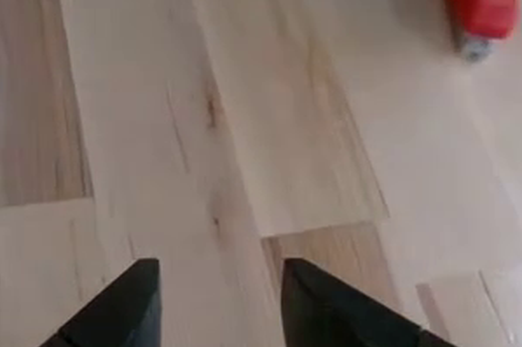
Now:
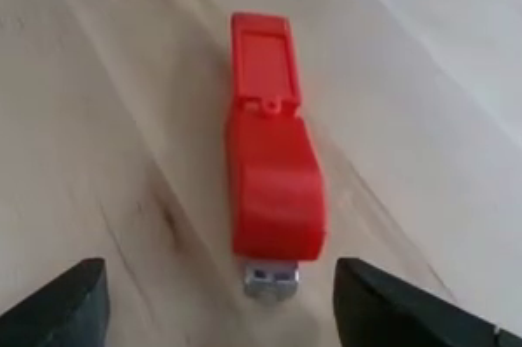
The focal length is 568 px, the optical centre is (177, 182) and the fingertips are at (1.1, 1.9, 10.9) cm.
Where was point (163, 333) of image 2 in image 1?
[190, 177]
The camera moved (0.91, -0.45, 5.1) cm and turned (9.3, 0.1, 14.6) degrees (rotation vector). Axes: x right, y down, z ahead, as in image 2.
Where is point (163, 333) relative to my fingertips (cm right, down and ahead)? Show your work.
In image 1: (190, 177)
Lens distortion: small
Corrected for the turn = (190, 177) rotated by (-9.3, -0.1, -14.6) degrees = (199, 266)
Disparity in y = 266 - 333 = -67 px
Pixels from centre = 266 - 182 = 84 px
Depth = (focal length · move down - pixels from centre · move ahead) / disparity = (568 · (-0.45) - 84 · 5.1) / (-67) = (-255.6 - 428.4) / (-67) = -684 / (-67) = 10.2 cm
Right of the camera = (x - centre x) · depth / focal length = (163 - 177) · 10.2 / 568 = -0.3 cm
Down from the camera = (y - centre y) · depth / focal length = (333 - 182) · 10.2 / 568 = 2.7 cm
Offset = (right, down, depth) - fingertips = (-0.3, 2.7, 10.2) - (1.1, 1.9, 10.9) = (-1.4, 0.8, -0.7) cm
If I closed now, would that point be between the fingertips? yes
